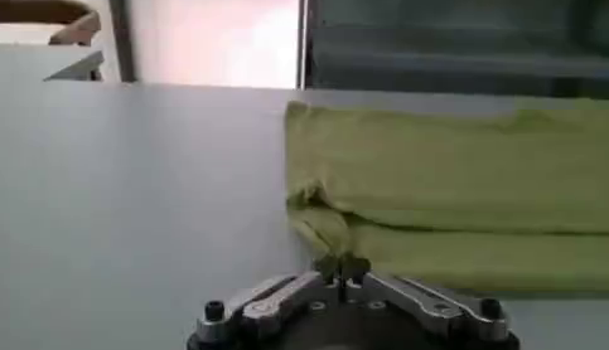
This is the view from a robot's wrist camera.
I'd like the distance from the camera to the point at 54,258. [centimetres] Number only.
24.1
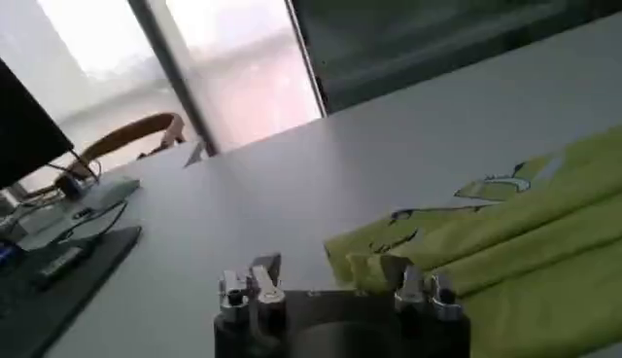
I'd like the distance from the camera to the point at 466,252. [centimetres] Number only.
27.2
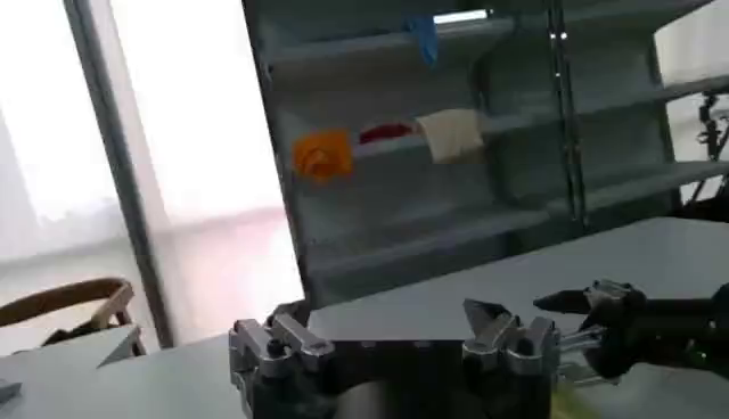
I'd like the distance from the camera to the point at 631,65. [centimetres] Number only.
183.8
